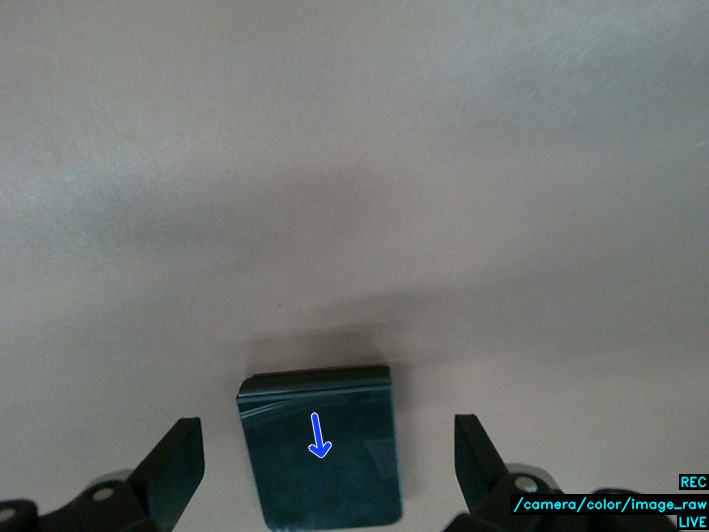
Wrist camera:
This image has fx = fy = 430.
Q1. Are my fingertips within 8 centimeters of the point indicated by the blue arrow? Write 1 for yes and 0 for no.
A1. 1

